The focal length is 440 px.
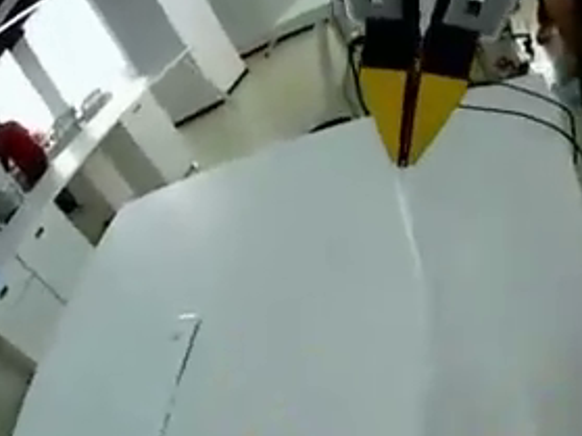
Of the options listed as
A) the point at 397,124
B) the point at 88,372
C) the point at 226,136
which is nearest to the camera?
the point at 397,124

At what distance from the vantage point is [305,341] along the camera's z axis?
0.533 m

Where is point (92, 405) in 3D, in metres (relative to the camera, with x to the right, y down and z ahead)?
(-0.387, 0.319, 0.700)

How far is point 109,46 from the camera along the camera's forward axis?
14.753ft

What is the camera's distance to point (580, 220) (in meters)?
0.424

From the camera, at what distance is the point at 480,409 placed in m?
0.350

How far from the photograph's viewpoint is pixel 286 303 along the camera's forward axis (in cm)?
59.9

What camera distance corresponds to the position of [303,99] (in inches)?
125.58

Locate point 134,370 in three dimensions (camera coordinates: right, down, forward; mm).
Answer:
(-283, 246, 695)

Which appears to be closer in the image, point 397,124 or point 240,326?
point 397,124

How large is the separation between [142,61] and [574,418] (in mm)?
4551

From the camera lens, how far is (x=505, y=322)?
1.303 ft

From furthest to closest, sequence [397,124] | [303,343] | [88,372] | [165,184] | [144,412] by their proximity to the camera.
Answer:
[165,184] → [88,372] → [144,412] → [303,343] → [397,124]

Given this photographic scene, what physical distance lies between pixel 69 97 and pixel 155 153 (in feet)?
9.828

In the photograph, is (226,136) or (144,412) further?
(226,136)

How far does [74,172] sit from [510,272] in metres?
2.698

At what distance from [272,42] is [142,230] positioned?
422.7cm

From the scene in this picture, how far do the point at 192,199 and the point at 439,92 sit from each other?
0.895 m

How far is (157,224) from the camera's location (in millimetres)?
1041

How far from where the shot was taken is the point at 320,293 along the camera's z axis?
22.69 inches

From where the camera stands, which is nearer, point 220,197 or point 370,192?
point 370,192

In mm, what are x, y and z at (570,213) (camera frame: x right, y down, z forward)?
(322, -8, 439)

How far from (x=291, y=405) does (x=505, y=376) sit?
244mm
